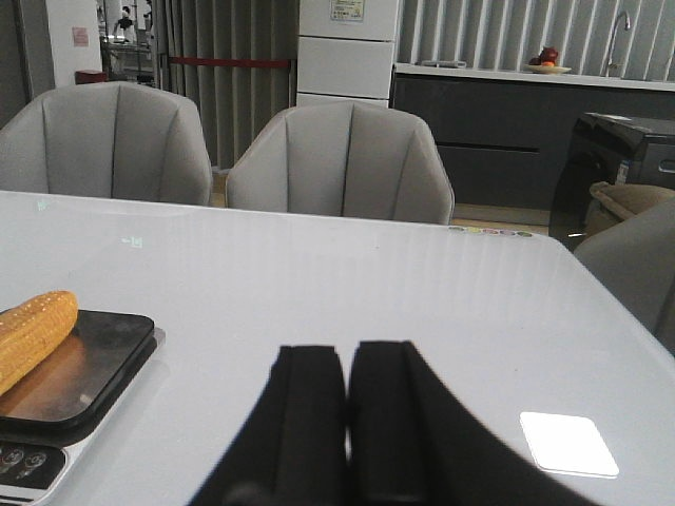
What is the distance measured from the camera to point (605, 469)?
385mm

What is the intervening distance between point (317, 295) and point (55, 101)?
0.88 meters

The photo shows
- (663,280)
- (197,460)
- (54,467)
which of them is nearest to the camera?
(54,467)

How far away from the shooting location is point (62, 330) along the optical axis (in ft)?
1.33

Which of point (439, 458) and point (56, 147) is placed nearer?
point (439, 458)

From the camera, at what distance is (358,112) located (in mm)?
1189

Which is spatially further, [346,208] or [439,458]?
[346,208]

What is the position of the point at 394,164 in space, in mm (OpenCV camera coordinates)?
(132, -166, 1135)

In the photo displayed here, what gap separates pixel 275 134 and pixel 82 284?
2.070 feet

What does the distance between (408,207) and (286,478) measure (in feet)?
3.48

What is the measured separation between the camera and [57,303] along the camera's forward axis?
0.41 metres

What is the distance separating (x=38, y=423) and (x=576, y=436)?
393 millimetres

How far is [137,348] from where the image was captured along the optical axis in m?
0.42

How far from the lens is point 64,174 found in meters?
1.17

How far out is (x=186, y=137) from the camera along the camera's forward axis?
1.12m

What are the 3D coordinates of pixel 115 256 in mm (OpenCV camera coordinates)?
(-287, 21, 683)

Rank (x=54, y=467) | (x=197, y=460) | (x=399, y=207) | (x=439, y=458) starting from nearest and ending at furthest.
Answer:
(x=439, y=458), (x=54, y=467), (x=197, y=460), (x=399, y=207)

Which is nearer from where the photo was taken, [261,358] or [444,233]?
[261,358]

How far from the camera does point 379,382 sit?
103 millimetres

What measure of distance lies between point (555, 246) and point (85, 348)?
0.70m

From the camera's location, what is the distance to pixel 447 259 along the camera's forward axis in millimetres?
753

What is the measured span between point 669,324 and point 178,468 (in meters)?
0.71

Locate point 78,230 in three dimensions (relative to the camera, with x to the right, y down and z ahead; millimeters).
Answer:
(-374, -15, 764)
